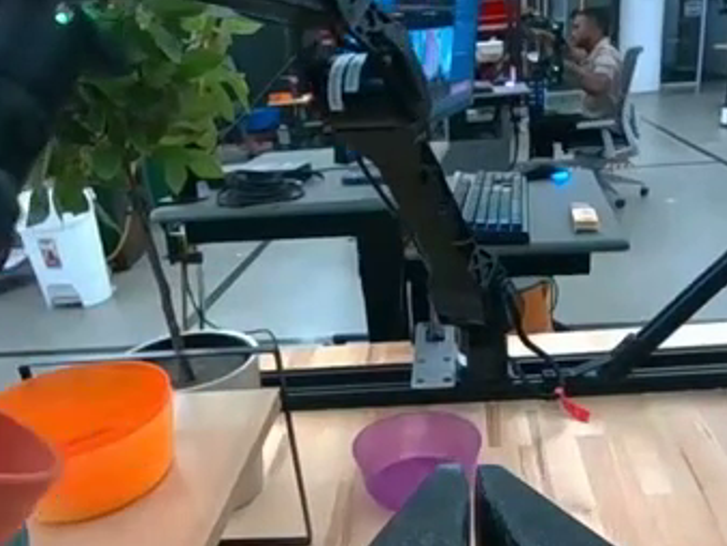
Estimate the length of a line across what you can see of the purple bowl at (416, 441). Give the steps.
Actual size ≈ 11.5 cm
Edges: (363, 475), (476, 428)
Apparent size = √((476 − 363)² + (475 − 428)²) = 122 px
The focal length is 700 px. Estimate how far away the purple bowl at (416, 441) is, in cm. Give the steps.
Depth = focal length × actual size ÷ apparent size = 700 × 11.5 ÷ 122 = 66.0 cm
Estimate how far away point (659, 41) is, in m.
5.17
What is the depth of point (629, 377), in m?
0.77
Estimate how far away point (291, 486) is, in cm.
66.3
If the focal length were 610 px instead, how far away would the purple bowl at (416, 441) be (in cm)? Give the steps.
Depth = focal length × actual size ÷ apparent size = 610 × 11.5 ÷ 122 = 57.5 cm
